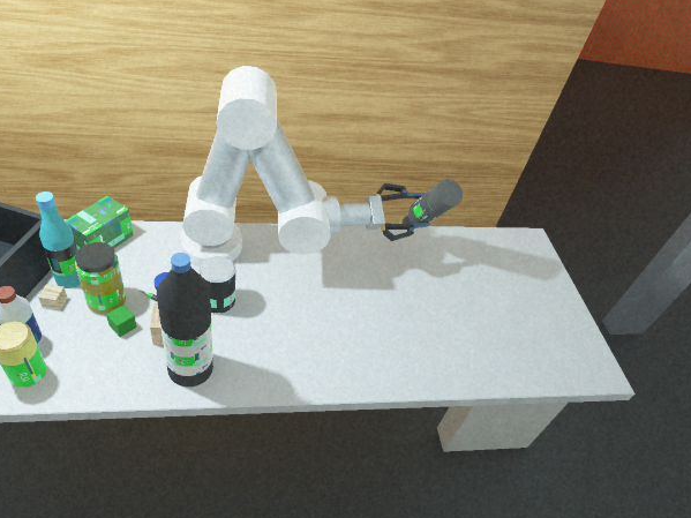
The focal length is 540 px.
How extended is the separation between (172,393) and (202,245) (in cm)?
36.4

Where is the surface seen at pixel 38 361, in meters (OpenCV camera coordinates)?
(-0.559, 0.187, 0.956)

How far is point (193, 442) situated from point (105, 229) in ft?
2.776

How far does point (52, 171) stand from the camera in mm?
1425

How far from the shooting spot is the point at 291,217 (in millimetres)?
1092

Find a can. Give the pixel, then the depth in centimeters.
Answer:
[17, 353], 89.9 centimeters

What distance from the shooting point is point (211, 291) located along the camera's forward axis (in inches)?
43.24

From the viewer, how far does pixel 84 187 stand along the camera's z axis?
58.16 inches

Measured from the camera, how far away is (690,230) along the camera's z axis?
76.35 inches

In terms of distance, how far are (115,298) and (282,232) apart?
36.7 centimetres

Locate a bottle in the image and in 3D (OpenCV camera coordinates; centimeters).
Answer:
[434,202], at (18.7, -12.0, 116.7)

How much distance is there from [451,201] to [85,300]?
0.788 m

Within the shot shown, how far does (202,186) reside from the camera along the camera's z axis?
3.712 feet

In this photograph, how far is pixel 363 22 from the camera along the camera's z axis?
1262 millimetres

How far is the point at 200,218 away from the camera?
1.146 m

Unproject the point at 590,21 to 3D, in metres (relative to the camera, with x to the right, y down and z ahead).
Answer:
(0.586, -0.571, 1.346)
